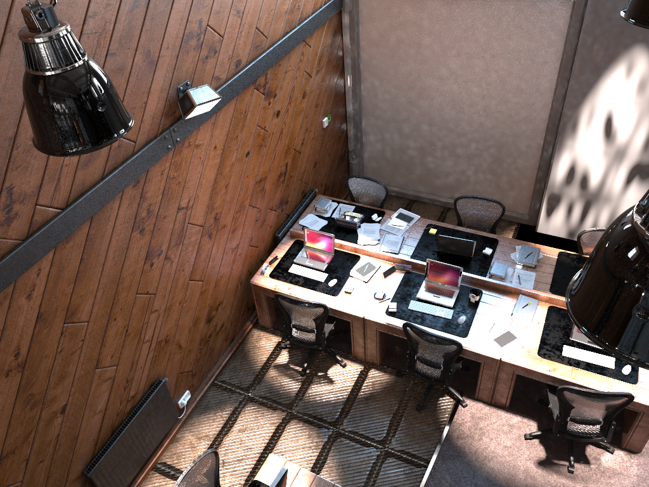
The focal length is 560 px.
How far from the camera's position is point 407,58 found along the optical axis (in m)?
7.04

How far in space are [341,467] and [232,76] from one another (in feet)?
12.5

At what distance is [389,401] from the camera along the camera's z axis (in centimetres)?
580

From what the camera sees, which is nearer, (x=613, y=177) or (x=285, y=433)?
(x=285, y=433)

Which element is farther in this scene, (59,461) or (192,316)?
(192,316)

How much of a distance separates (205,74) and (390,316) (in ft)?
9.52

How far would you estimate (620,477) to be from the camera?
5042 millimetres

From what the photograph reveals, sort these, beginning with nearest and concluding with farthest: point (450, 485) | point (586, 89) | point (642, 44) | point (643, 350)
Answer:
point (643, 350) → point (450, 485) → point (642, 44) → point (586, 89)

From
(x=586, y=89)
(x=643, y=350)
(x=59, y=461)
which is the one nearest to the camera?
(x=643, y=350)

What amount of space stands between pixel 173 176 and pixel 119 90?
94 cm

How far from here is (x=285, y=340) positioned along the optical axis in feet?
19.6

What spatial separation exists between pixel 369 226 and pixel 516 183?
2.22 m

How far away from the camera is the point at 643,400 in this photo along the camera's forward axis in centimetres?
479

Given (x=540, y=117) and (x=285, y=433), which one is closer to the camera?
(x=285, y=433)

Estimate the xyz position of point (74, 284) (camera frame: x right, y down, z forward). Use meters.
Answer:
(-1.81, 0.30, 4.06)

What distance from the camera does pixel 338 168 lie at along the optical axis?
808cm

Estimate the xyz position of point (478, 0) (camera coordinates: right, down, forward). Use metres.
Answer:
(1.71, -2.69, 6.24)

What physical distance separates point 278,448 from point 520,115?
476 cm

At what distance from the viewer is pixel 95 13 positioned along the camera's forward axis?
12.0ft

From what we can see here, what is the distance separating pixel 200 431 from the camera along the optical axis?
5705mm

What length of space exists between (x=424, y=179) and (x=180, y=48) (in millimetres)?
4491

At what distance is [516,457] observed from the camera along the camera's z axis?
525 cm

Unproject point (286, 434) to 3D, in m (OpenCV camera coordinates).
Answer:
(-0.38, 1.90, 5.61)
